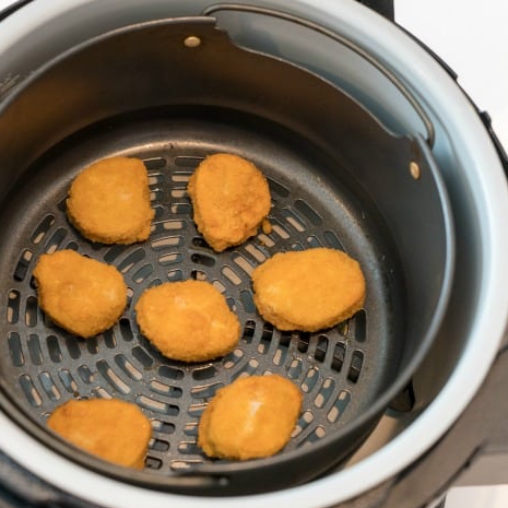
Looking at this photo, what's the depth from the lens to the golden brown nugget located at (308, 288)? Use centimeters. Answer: 64.9 cm.
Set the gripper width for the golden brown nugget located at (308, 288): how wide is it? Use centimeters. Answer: 3.8 cm.
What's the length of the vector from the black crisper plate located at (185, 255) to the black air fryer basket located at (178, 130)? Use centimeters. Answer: 6.9 cm.
